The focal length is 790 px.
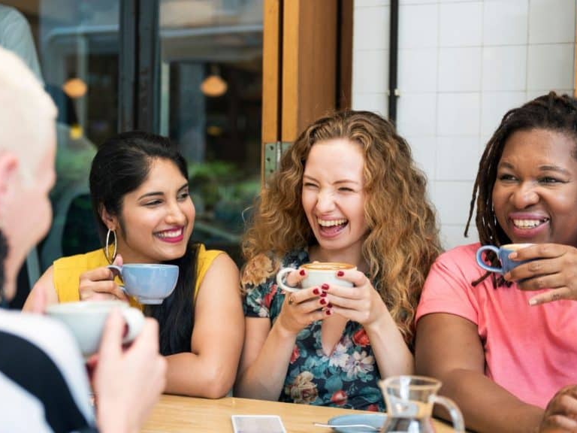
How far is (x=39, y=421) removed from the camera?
83 centimetres

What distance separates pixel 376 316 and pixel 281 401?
1.36 feet

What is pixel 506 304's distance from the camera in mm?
1924

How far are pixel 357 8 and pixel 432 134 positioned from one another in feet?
1.84

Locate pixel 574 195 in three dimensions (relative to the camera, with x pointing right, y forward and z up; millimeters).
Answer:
(667, 1879, 50)

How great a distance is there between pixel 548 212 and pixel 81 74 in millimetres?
3862

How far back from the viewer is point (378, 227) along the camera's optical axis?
2.15 m

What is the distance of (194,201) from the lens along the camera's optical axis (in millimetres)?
5248

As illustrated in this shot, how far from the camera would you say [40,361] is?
822 millimetres

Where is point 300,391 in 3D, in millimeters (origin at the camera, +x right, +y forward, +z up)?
(30, 2083, -459)

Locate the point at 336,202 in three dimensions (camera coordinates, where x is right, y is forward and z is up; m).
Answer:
(0.13, 2.12, 0.04)

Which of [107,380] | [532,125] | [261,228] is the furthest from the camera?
[261,228]

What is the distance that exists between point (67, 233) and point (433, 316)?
2.86m

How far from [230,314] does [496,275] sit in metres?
0.68

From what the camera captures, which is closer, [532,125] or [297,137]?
[532,125]

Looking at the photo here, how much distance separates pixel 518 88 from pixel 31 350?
2364 mm

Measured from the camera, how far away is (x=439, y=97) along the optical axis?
2934 mm

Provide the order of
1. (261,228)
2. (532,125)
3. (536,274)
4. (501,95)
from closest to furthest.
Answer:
(536,274) → (532,125) → (261,228) → (501,95)

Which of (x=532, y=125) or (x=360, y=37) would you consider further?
(x=360, y=37)

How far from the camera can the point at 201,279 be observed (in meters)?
2.15

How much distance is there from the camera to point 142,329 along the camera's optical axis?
1001 mm

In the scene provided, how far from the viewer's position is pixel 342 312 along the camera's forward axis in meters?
1.78
